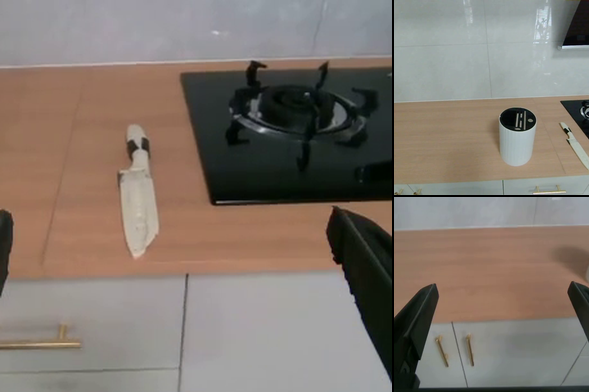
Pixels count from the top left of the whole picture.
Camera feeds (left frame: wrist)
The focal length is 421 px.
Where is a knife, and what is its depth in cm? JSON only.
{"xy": [136, 205], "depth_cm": 48.1}
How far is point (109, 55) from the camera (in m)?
0.850
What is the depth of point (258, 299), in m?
0.488
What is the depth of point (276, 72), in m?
0.790
